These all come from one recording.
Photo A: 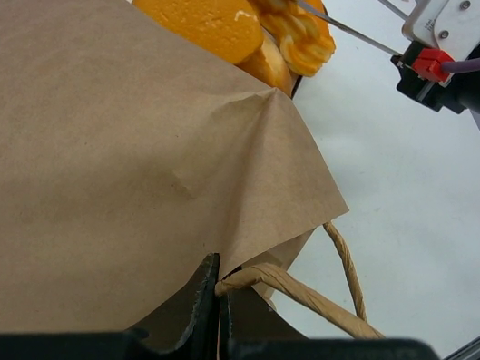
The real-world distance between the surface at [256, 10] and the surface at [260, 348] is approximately 49 centimetres.
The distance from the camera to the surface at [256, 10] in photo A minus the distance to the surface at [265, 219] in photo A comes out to 33 centimetres.
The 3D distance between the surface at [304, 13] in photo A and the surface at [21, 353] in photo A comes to 52 centimetres.
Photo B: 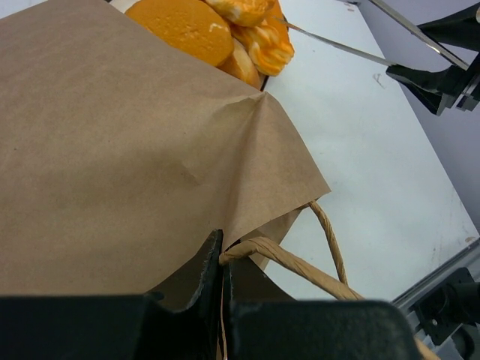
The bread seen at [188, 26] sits 39 centimetres from the camera.
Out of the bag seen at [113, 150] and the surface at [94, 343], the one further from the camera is the bag seen at [113, 150].
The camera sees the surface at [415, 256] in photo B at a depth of 55 centimetres.
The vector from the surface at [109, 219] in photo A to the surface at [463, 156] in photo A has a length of 69 centimetres.
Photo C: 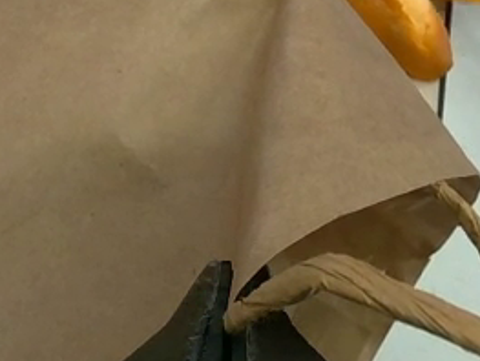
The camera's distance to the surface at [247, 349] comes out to 10 centimetres.
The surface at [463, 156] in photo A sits 67 centimetres from the camera.
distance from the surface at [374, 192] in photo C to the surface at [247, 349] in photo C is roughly 5 centimetres
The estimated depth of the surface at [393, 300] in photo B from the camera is 48 centimetres.
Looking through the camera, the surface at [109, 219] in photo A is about 21 centimetres away.
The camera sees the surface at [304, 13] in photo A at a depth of 48 centimetres.
